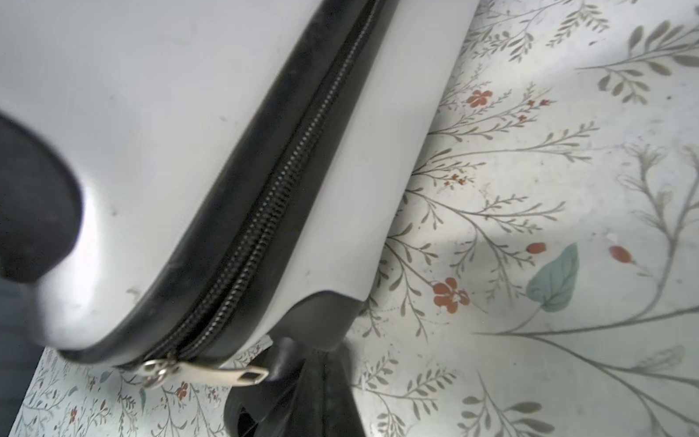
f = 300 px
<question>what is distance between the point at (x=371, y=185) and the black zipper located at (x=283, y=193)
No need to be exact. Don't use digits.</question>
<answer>Fifty-eight millimetres</answer>
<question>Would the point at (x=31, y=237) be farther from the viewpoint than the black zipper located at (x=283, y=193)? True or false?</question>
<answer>False</answer>
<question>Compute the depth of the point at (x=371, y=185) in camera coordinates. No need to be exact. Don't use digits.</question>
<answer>One hundred forty-four millimetres</answer>
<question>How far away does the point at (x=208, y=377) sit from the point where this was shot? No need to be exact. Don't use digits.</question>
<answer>One hundred three millimetres</answer>
